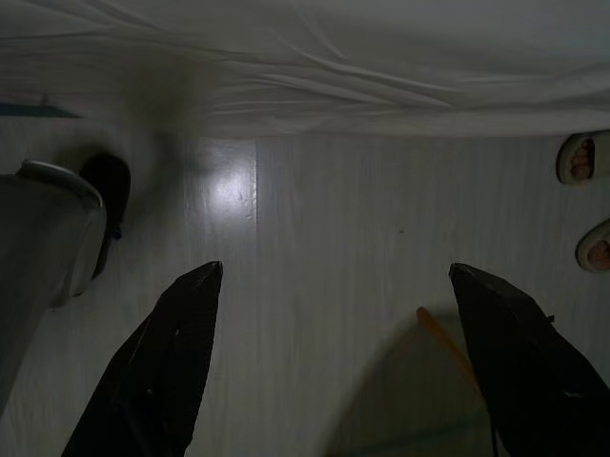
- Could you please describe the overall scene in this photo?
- The camera looks down at a dim, pale floor with two dark gripper fingers reaching in from the lower part of the view. White, wrinkled fabric runs across the top, and someone's open-toed footwear is partly visible at the right edge. A dark shoe and a grey object are at the left, and a thin orange object lies near the right finger.
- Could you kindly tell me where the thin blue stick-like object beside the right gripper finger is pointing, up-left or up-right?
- It's orange, not blue, and points up-left.
- Is the distance from the camera to the pale floor at 324,248 greater than the distance to the spot at pixel 165,386?
- Yes
- Is the spot at pixel 547,342 more remote from the camera than the spot at pixel 251,193?
- No
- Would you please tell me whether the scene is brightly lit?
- No, the scene is quite dark.
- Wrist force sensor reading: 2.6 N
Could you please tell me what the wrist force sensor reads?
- 2.6 N
